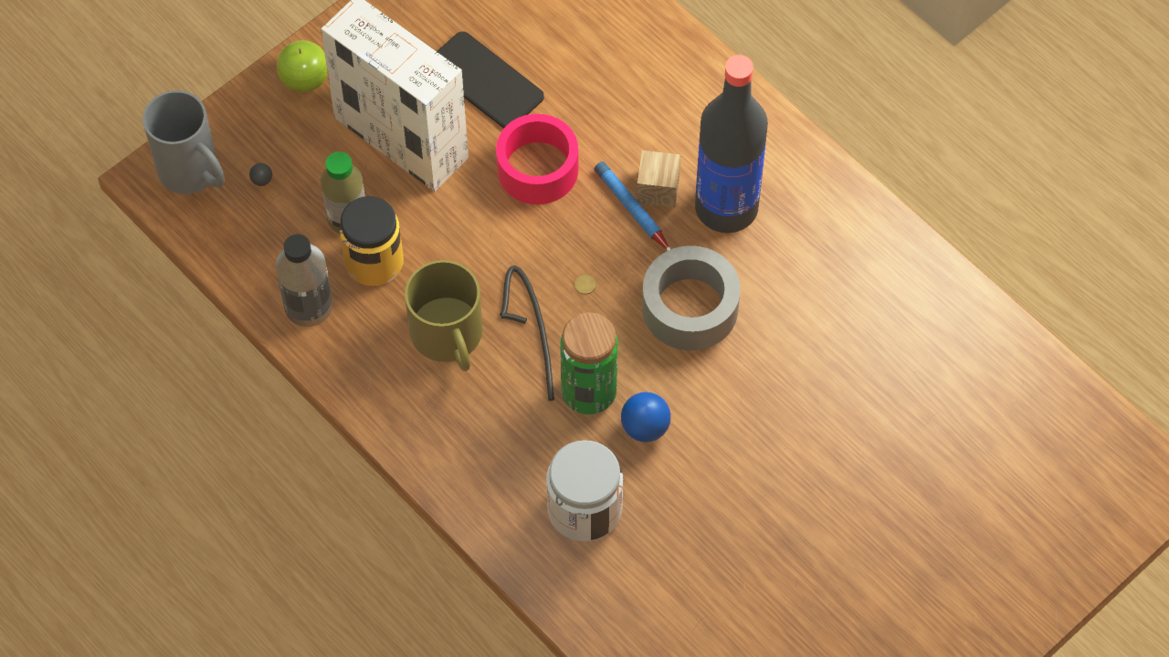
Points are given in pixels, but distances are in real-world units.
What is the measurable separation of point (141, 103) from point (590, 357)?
4.924 ft

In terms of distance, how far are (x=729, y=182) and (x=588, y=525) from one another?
43.4 centimetres

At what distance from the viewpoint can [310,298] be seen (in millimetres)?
3079

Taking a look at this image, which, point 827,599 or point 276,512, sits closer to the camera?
point 827,599

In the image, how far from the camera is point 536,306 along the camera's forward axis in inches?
123.70

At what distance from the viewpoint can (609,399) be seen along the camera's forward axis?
3.066 meters

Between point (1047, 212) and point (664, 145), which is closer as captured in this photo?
point (664, 145)

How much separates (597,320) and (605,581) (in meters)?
0.289

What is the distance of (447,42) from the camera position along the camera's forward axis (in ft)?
10.860

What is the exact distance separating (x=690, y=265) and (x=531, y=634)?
0.873m

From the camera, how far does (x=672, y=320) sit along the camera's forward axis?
308.6 cm

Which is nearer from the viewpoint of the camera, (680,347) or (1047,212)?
(680,347)

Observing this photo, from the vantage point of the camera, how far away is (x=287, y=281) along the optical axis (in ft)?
10.008

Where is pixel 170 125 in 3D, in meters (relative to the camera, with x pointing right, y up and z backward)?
(-0.492, 0.241, -3.208)

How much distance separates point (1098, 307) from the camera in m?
4.061

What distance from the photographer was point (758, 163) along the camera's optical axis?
3081mm

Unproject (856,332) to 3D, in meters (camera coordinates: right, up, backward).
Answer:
(0.315, -0.005, -3.133)
